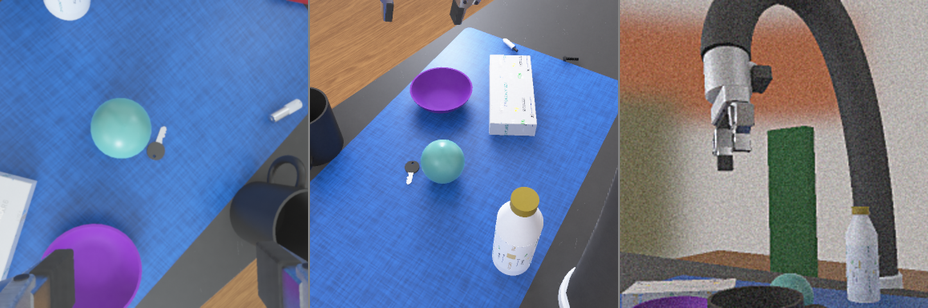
Looking at this photo, what's the depth of the bowl seen at (101, 266)?
A) 6.5 inches B) 3.3 inches C) 1.6 inches D) 13.1 inches
D)
The ball seen at (120, 128) is how far from the camera?
A) 96.6 inches B) 10.9 inches C) 46.6 inches D) 22.5 inches
B)
Can you tell how far the battery seen at (284, 111) is from the camera?
A) 14.8 inches B) 29.9 inches C) 60.1 inches D) 7.4 inches
A)
If I'm looking through this camera, how far away is point (208, 206)?
A) 6.6 inches B) 9.8 inches C) 21.4 inches D) 14.4 inches
D)
